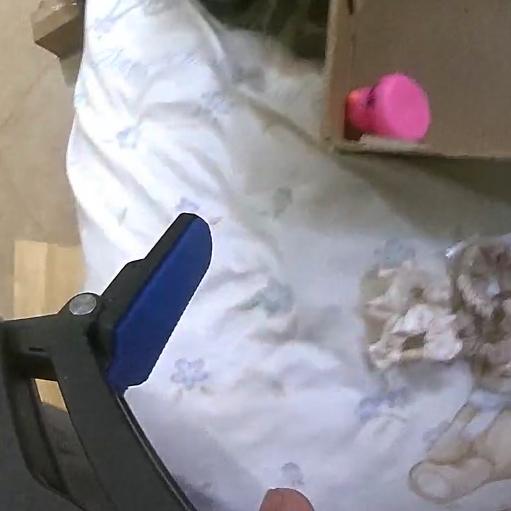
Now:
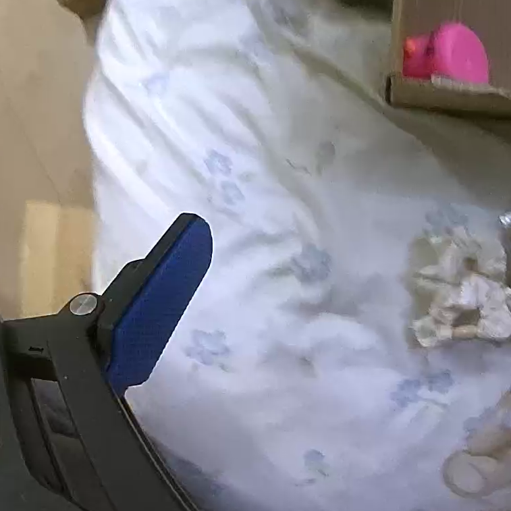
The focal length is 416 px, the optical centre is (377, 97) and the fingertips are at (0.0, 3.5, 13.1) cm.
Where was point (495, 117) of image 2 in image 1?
[437, 158]
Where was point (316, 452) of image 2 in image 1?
[293, 464]
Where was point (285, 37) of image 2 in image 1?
[242, 92]
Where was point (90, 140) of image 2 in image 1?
[71, 185]
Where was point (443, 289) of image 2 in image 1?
[391, 317]
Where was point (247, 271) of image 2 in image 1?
[218, 306]
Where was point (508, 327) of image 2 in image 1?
[452, 349]
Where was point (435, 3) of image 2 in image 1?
[377, 54]
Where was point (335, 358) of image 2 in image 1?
[302, 379]
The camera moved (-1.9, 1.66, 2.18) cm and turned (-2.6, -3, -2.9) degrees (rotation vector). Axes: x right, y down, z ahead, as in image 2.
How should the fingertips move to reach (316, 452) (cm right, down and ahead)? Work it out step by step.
In image 1: (293, 464)
Lens distortion: too large to triangulate
Depth ~ 15.6 cm
Right of the camera ~ -3.1 cm
Down from the camera ~ 18.5 cm
Offset = (right, down, depth) - fingertips = (-3.1, 18.5, 15.6) - (0.0, 3.5, 13.1) = (-3.1, 15.0, 2.5) cm
Is that point where the fingertips would close? no
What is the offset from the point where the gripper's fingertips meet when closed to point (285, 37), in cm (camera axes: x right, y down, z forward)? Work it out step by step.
In image 1: (242, 92)
Lens distortion: small
With the camera's turn undone = (242, 92) rotated by (2.6, 3, 2.9) degrees = (266, 67)
Parallax in y = 67 - 37 = 30 px
Pixels from centre = 67 - 97 = -30 px
Depth = (focal length * move down - pixels from centre * move ahead) / parallax = (416 * 1.66 - (-30) * 2.18) / 30 = (690.56 - (-65.4)) / 30 = 755.96 / 30 = 25.2 cm
Right of the camera = (x - centre x) * depth / focal length = (285 - 377) * 25.2 / 416 = -5.6 cm
Down from the camera = (y - centre y) * depth / focal length = (37 - 97) * 25.2 / 416 = -3.6 cm
Offset = (right, down, depth) - fingertips = (-5.6, -3.6, 25.2) - (0.0, 3.5, 13.1) = (-5.6, -7.1, 12.1) cm
Is that point where the fingertips would close? no
